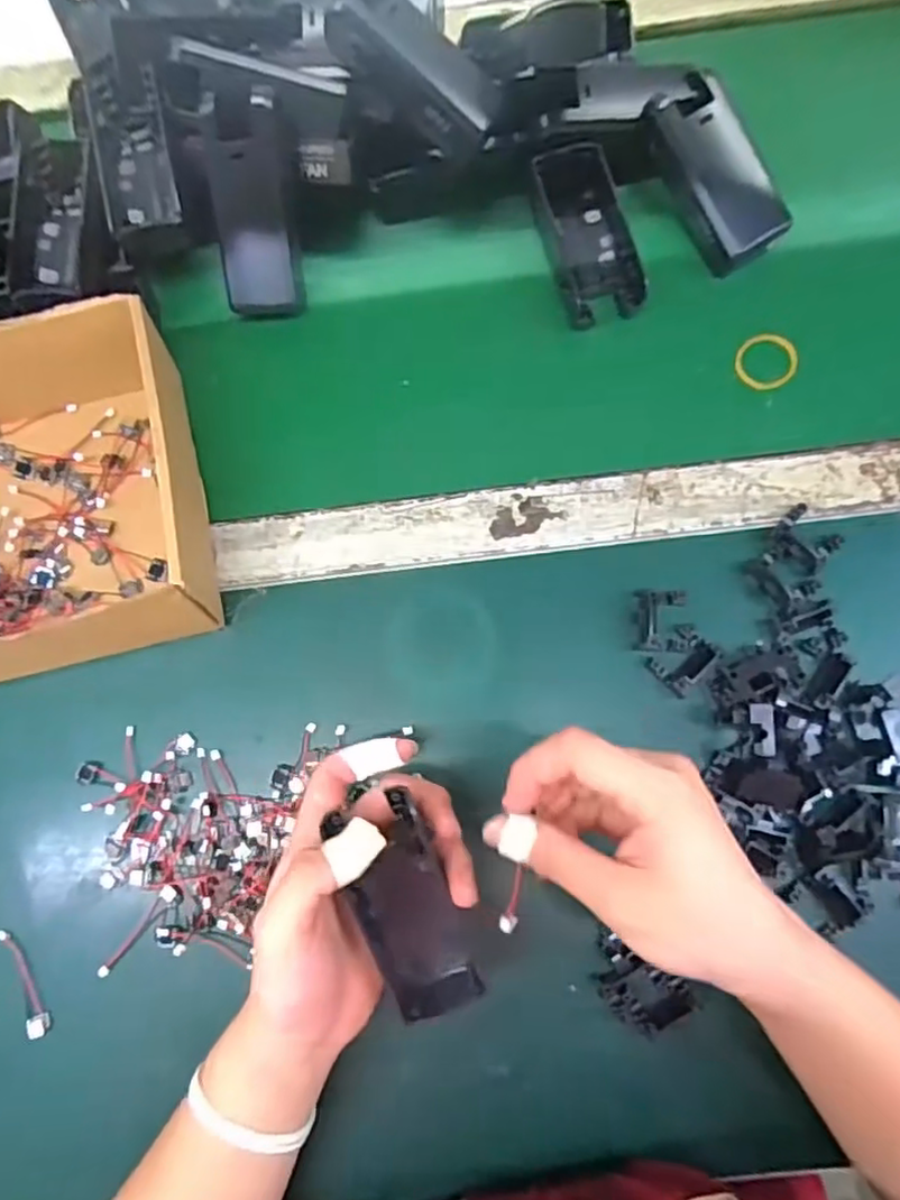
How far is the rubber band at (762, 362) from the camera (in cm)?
43.9
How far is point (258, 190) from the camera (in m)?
0.406
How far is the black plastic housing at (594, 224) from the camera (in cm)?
44.0
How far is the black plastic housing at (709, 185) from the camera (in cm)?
43.4
